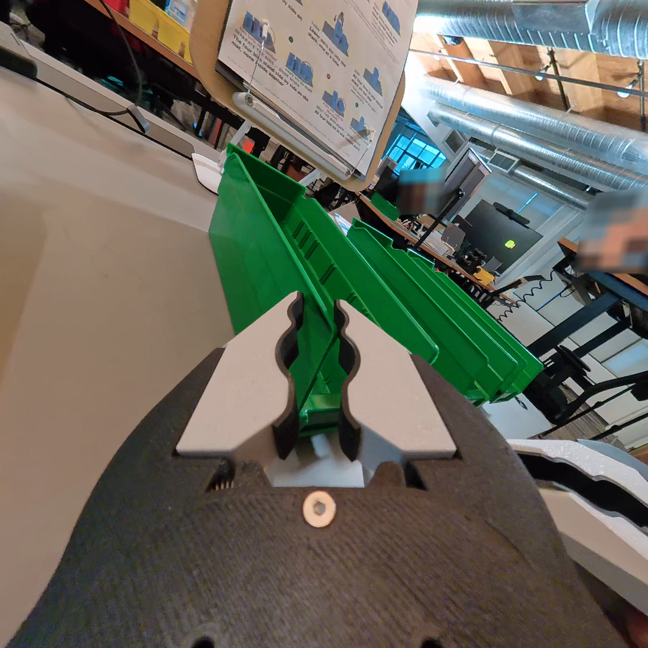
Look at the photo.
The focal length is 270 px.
A straight line from the surface at column 11, row 39 to the surface at column 399, row 319 would be 621 mm long.
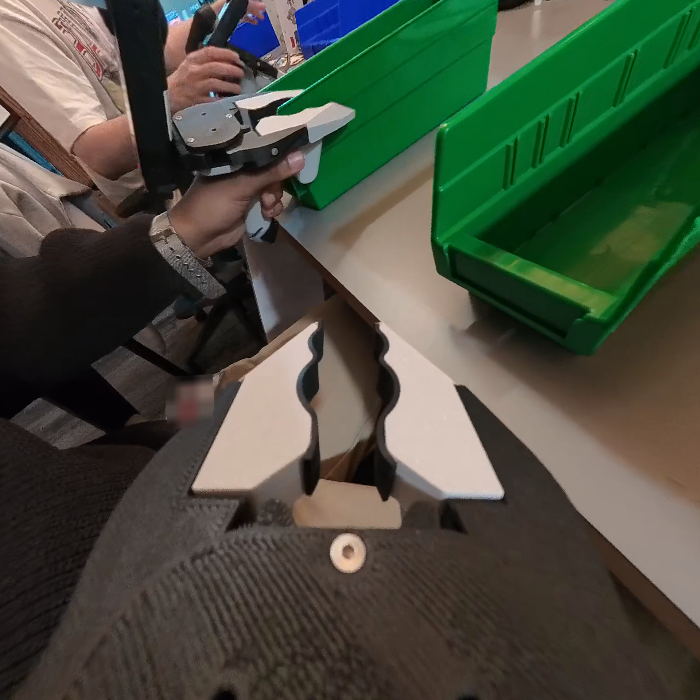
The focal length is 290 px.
A straight line from the surface at column 423, row 673 to the surface at column 272, row 76 would be 818 mm long.
